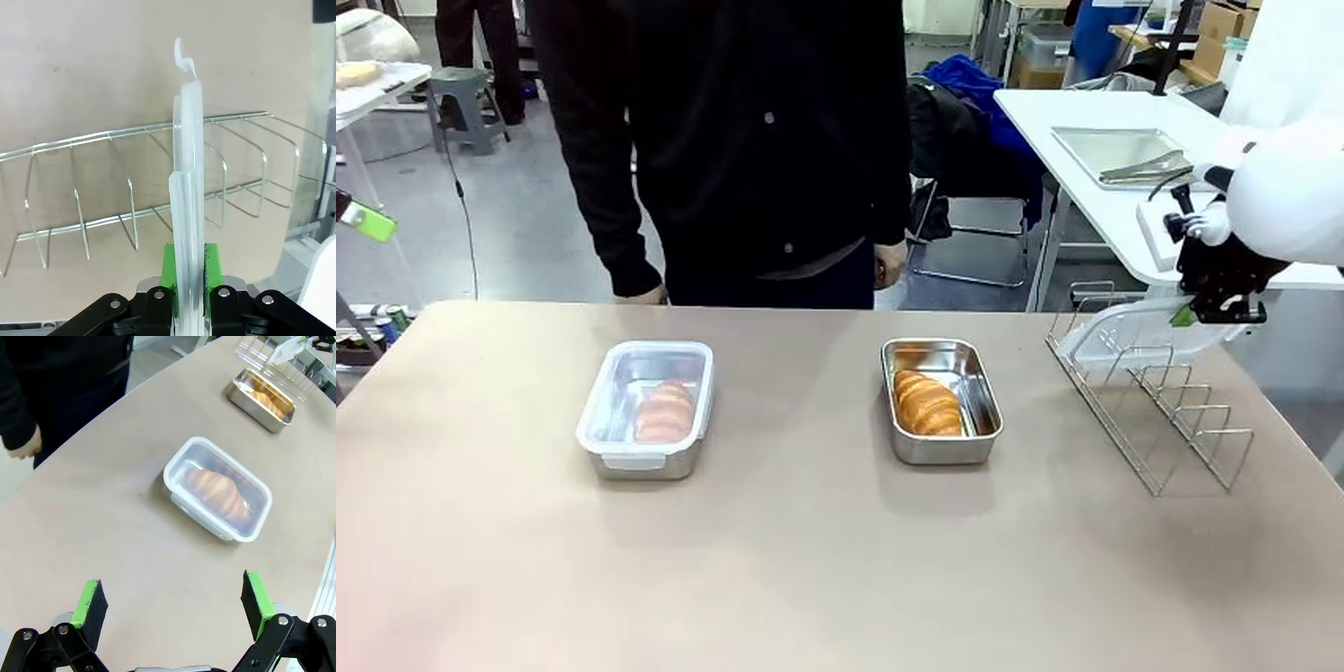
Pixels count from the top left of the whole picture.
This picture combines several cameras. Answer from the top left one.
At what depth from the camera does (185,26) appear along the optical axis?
26.4cm

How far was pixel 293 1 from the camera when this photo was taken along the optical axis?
290 millimetres

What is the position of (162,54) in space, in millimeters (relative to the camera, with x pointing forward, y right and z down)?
(267, -5, -111)

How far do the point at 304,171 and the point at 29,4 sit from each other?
1649mm

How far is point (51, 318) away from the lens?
0.32 meters

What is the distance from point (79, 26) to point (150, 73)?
0.08m

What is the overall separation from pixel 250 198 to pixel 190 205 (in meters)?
0.26

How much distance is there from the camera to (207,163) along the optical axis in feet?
1.05

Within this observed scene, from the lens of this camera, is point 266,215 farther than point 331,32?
No

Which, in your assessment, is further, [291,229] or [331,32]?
[291,229]

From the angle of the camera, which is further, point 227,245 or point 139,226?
point 227,245

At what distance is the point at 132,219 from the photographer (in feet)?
1.01

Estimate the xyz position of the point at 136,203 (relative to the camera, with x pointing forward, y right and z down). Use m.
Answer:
(0.306, -0.034, 0.038)

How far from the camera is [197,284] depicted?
122 mm

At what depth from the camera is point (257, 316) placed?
0.297ft

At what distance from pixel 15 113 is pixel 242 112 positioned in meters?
0.24

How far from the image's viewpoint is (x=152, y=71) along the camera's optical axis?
0.27m

